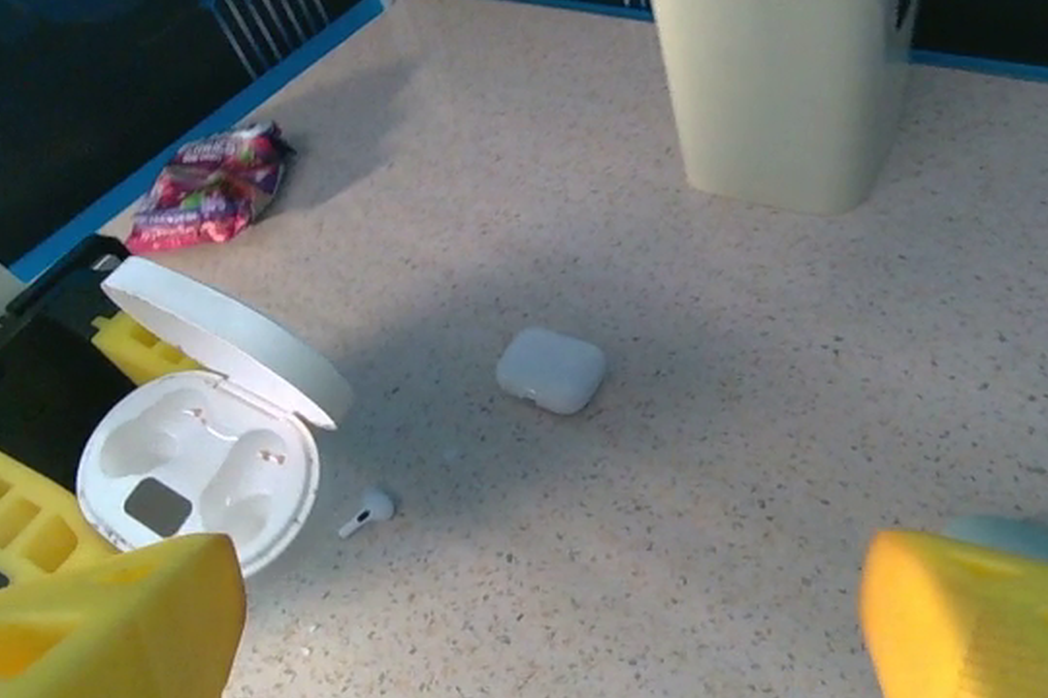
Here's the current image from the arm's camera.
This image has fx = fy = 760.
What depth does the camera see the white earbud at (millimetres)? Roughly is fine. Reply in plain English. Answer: The depth is 397 millimeters.
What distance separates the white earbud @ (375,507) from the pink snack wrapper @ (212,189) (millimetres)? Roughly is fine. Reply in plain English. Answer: Straight line: 320 millimeters.
